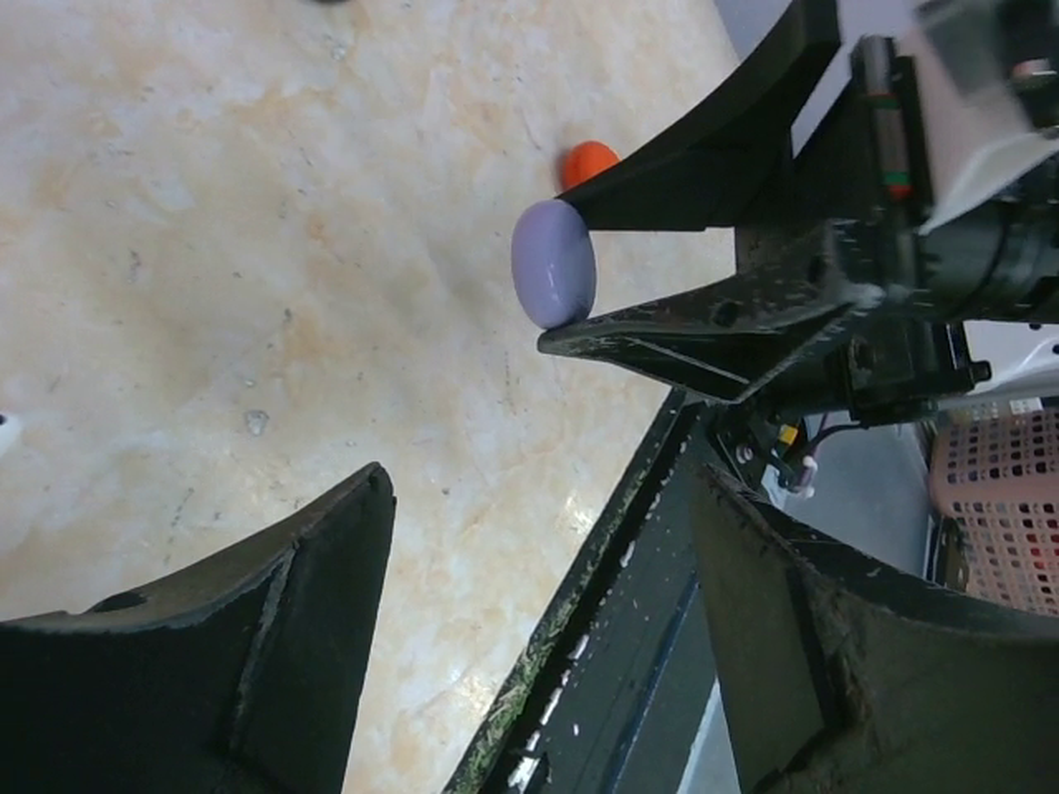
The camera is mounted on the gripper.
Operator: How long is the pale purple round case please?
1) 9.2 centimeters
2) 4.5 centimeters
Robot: 2
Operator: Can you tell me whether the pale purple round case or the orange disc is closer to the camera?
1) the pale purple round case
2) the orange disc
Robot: 1
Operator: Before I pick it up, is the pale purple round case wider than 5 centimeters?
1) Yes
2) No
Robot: 2
